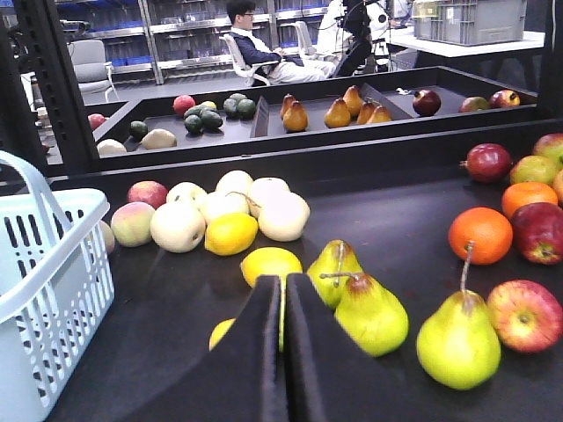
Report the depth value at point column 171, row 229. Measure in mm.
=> 676mm
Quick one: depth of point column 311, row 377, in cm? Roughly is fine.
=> 7cm
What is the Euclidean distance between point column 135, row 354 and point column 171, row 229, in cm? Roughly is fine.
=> 22cm
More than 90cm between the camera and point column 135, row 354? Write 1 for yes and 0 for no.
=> 0
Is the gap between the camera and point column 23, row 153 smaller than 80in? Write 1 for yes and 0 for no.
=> 1
